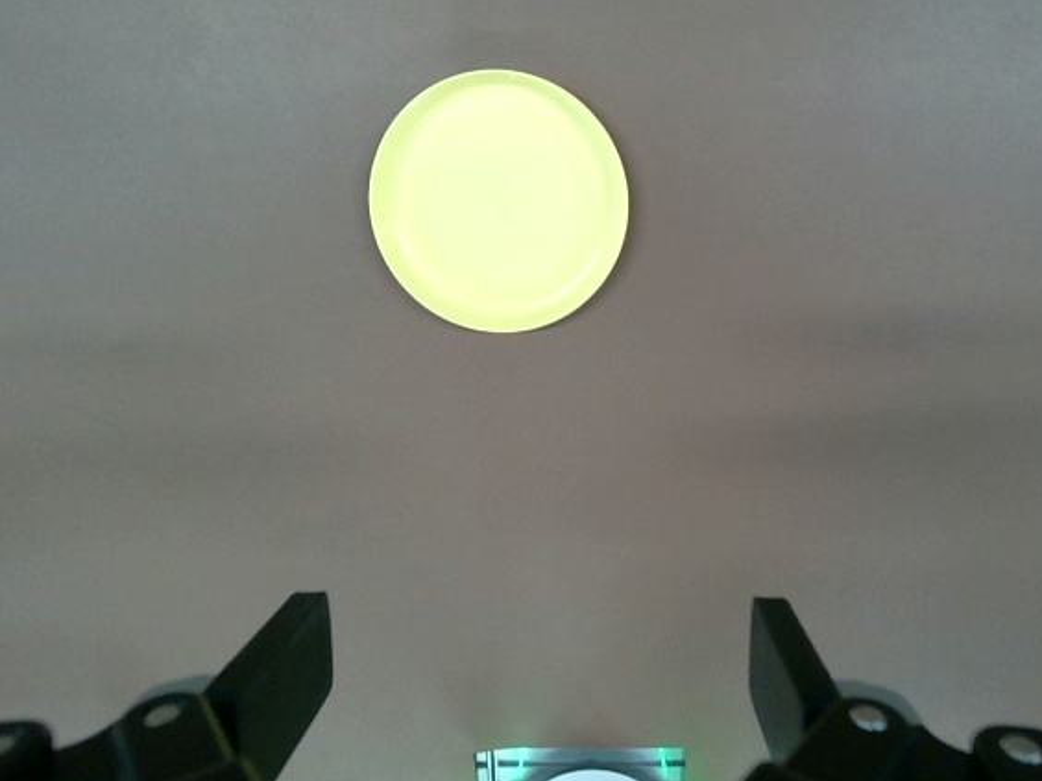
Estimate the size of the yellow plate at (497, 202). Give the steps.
True size ≈ 18.6 cm
Edge pixels: (498, 71), (498, 333)
Size in the image = 333 - 71 = 262 px
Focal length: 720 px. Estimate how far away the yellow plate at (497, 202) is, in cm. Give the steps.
Depth = focal length * true size / size in the image = 720 * 18.6 / 262 = 51.1 cm
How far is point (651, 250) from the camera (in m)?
0.54
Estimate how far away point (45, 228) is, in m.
0.53
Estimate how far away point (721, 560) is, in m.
0.61
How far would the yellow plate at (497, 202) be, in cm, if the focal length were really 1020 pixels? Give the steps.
Depth = focal length * true size / size in the image = 1020 * 18.6 / 262 = 72.4 cm
